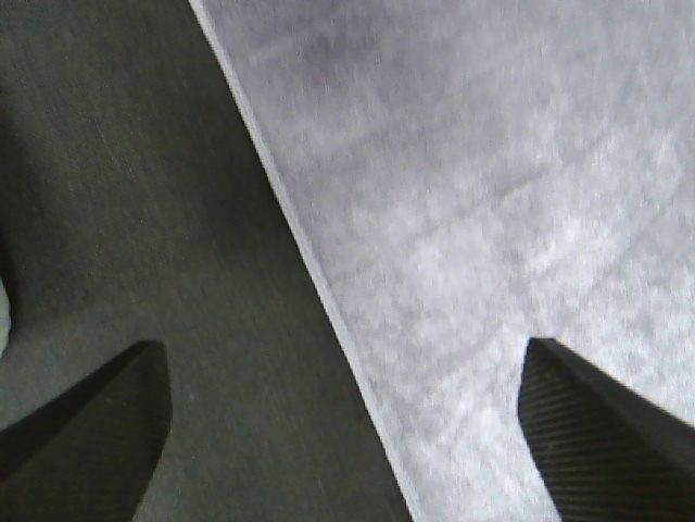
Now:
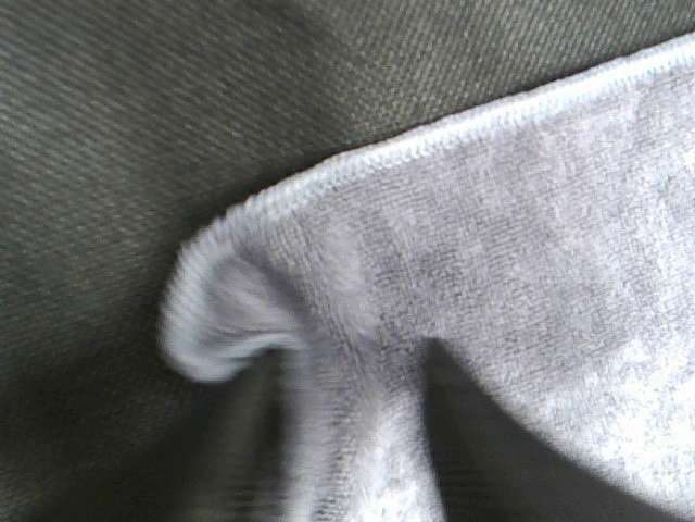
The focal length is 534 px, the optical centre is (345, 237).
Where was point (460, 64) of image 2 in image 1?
out of view
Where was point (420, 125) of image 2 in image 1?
out of view
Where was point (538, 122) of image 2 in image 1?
out of view
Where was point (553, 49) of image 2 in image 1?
out of view
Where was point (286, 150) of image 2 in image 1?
out of view
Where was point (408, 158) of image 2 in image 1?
out of view
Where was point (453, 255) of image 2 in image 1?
out of view
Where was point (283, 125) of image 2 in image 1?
out of view
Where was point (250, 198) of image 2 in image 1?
out of view
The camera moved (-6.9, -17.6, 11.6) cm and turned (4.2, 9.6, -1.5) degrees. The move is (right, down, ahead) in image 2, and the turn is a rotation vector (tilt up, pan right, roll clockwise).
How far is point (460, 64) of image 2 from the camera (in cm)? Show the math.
Same point in image 1: out of view, so can't triangulate
Depth by eye ≈ 12.3 cm
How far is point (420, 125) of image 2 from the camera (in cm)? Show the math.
Same point in image 1: out of view, so can't triangulate
Depth by eye ≈ 12.3 cm
